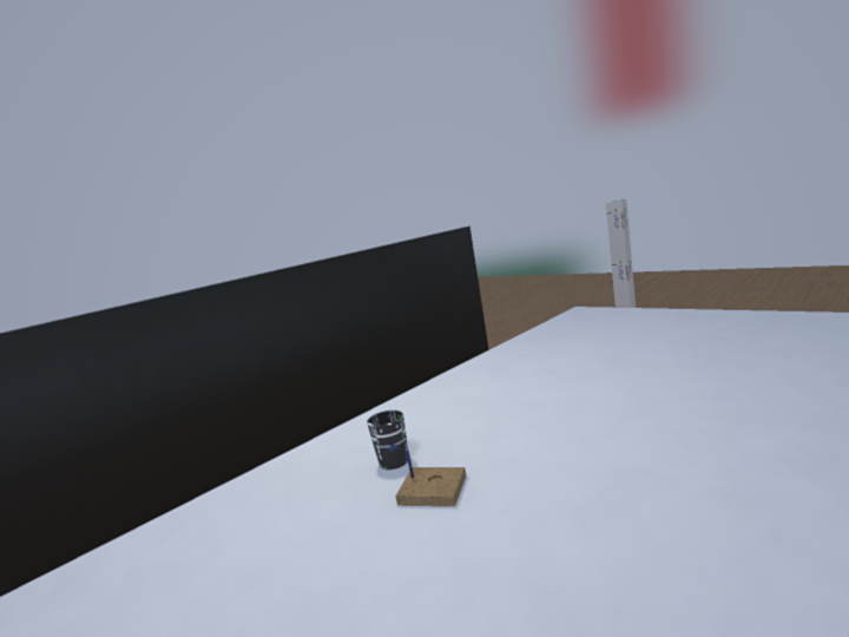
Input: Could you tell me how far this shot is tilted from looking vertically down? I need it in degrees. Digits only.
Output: 78
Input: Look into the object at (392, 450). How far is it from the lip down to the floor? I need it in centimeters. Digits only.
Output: 5.6
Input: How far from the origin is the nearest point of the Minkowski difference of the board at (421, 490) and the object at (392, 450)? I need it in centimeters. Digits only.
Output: 3.0
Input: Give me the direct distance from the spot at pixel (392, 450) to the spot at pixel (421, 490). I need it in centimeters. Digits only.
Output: 8.7
